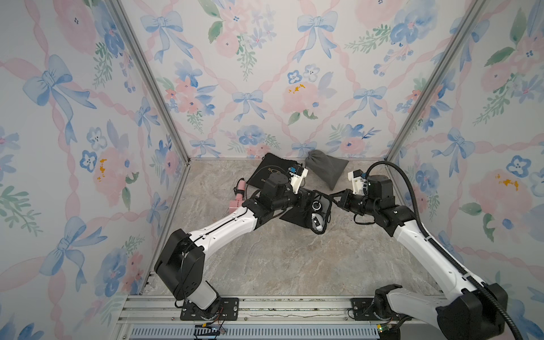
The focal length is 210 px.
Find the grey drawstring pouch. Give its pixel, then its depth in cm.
(316, 160), 112.7 cm
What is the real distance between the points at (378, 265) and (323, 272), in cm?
23.2
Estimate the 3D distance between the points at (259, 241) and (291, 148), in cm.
55.9
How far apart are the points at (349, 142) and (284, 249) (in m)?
0.694
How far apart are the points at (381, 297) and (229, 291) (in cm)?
52.9
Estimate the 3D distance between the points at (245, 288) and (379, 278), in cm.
52.3
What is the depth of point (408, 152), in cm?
109.7
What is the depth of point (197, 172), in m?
1.168
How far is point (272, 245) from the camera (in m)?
0.911
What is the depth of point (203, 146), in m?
1.196
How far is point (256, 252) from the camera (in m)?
0.891
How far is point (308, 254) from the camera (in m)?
0.886
